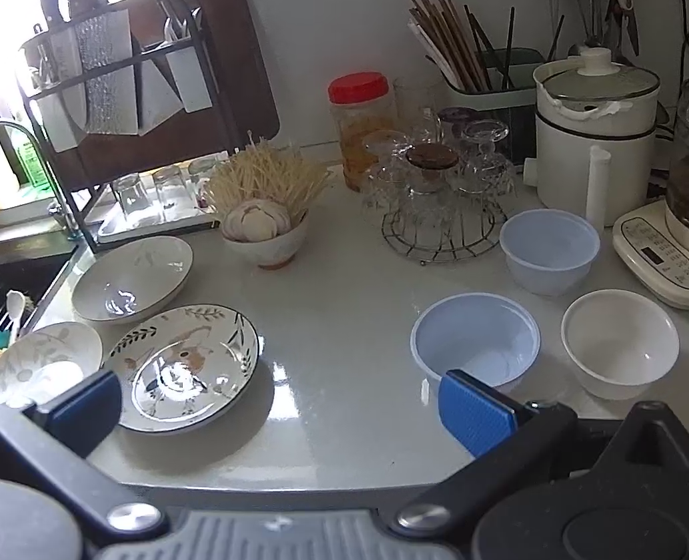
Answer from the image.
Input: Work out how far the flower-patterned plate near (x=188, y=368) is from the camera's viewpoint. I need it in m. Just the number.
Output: 0.51
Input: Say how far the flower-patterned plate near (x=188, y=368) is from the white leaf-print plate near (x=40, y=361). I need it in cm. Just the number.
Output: 22
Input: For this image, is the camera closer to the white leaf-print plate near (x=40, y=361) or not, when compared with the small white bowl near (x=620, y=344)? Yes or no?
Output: No
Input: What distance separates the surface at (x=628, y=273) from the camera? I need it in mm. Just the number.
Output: 522
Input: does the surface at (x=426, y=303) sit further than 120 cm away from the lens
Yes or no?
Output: No
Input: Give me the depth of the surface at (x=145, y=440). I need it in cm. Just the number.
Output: 45
